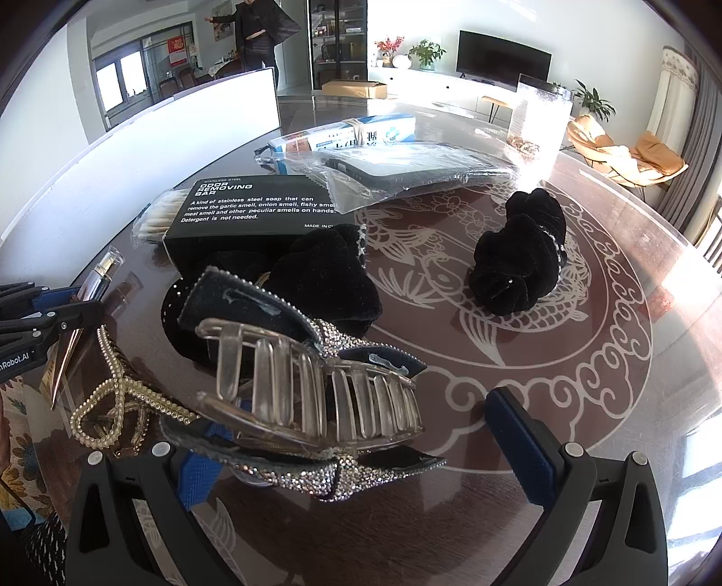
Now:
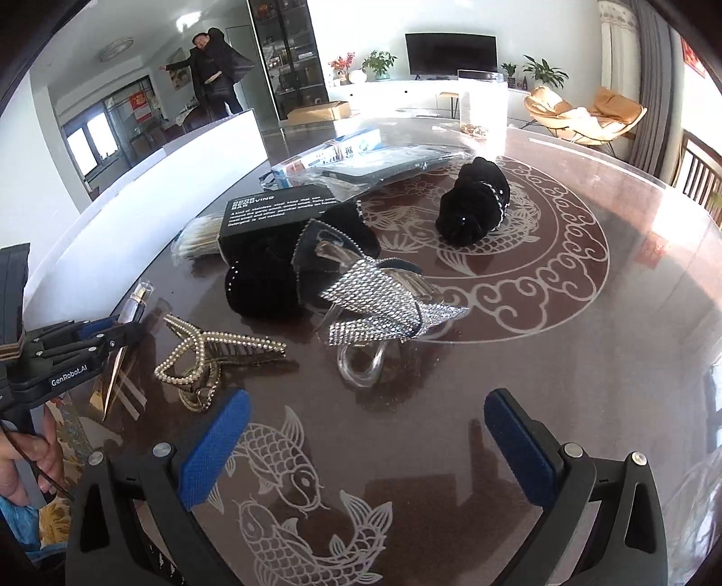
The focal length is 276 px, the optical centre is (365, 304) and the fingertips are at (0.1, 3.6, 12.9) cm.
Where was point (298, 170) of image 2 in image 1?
[302, 150]
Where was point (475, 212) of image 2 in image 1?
[528, 273]
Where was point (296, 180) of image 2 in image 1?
[294, 166]
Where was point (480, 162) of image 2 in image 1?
[543, 198]
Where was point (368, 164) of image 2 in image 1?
[392, 160]
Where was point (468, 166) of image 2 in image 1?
[523, 197]
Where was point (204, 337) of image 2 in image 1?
[125, 385]
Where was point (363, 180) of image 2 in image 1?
[381, 184]
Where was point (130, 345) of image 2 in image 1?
[86, 328]
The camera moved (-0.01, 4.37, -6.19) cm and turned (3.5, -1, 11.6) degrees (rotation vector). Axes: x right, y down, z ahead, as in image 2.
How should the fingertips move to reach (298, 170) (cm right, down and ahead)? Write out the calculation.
Same point in image 1: (302, 150)
Lens distortion: too large to triangulate
Depth by eye ≈ 27.8 cm
Right of the camera ≈ -7.4 cm
Down from the camera ≈ -15.1 cm
Offset = (right, down, depth) - fingertips = (-7.4, -15.1, 27.8) - (0.1, 3.6, 12.9) = (-7.5, -18.7, 14.9) cm
Between the fingers? no
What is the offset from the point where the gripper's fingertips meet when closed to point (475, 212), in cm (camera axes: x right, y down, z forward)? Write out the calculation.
Same point in image 1: (528, 273)
Lens distortion: too large to triangulate
Depth by eye ≈ 18.5 cm
Right of the camera ≈ 8.2 cm
Down from the camera ≈ -6.8 cm
Offset = (right, down, depth) - fingertips = (8.2, -6.8, 18.5) - (0.1, 3.6, 12.9) = (8.1, -10.4, 5.6) cm
Between the fingers? no
